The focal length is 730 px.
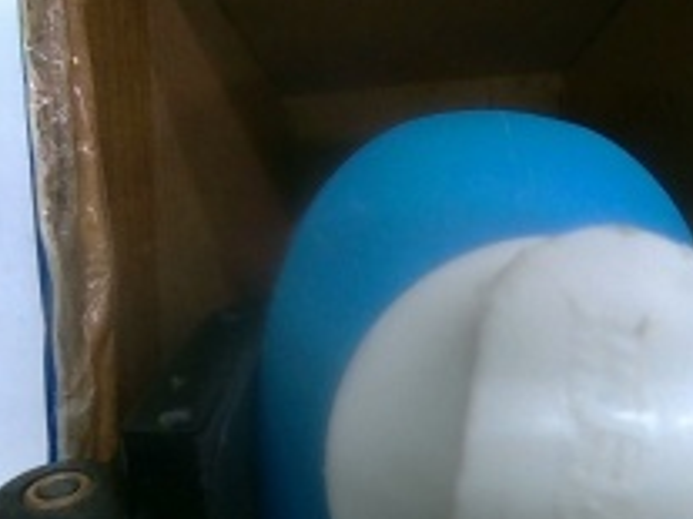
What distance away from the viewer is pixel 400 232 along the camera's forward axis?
76mm

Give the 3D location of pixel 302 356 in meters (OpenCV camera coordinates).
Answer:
(-0.004, 0.010, 0.078)

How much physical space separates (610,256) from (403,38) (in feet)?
0.462

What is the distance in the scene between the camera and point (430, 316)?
0.064 meters

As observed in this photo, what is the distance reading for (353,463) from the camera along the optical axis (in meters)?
0.062

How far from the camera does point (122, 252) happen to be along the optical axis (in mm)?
95

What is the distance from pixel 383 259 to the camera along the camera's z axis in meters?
0.075

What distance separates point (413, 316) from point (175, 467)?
26 millimetres

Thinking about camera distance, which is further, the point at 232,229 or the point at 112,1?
the point at 232,229

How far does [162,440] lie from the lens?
6.7 cm

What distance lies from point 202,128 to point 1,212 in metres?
0.155

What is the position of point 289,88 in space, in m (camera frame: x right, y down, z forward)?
(-0.017, -0.052, 0.230)

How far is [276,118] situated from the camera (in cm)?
22.1

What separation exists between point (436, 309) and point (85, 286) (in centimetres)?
4.5

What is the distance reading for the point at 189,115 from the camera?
12.9 cm

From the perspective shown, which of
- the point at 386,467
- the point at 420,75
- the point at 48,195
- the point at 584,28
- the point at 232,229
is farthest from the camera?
the point at 420,75

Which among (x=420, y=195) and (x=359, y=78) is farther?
(x=359, y=78)

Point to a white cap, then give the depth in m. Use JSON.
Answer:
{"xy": [557, 460], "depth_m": 0.055}
